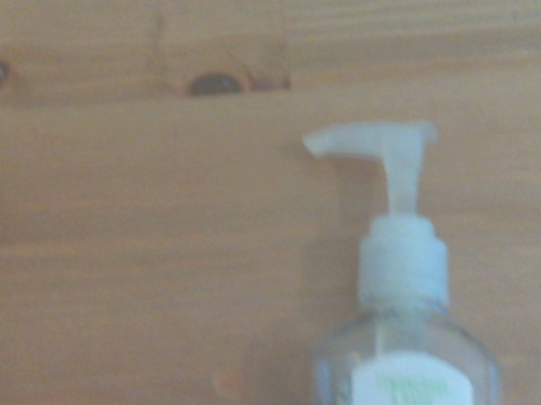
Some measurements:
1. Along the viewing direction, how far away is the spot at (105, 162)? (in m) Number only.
0.276
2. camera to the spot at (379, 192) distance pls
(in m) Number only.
0.271
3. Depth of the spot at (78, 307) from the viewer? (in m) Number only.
0.261
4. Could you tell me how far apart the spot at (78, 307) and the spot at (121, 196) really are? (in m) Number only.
0.040
